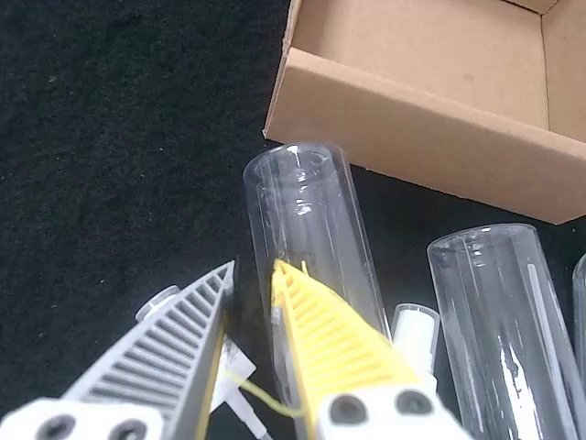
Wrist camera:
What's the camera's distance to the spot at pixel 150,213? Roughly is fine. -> 18 centimetres
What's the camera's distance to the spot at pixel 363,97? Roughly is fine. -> 15 centimetres
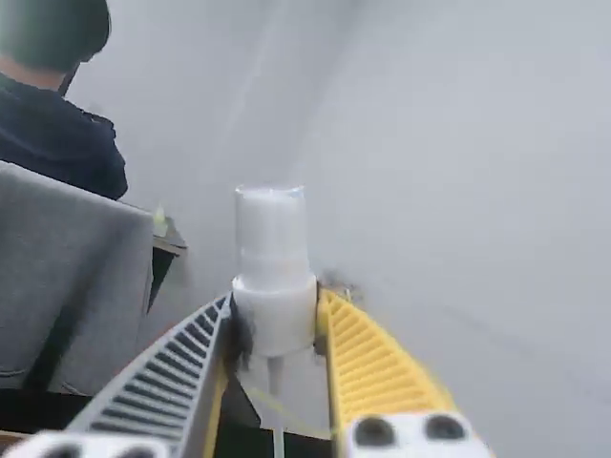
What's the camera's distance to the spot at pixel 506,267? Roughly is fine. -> 71 centimetres
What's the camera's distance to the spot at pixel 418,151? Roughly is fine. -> 87 centimetres
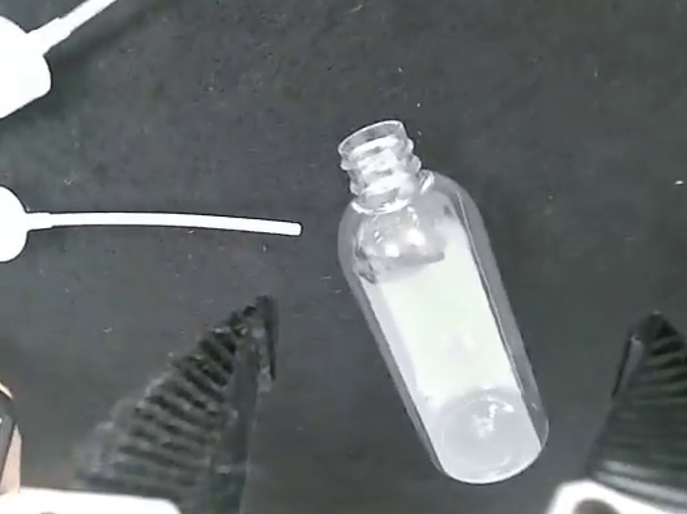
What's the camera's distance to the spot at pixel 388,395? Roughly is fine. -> 22 centimetres
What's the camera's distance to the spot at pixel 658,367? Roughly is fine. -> 10 centimetres
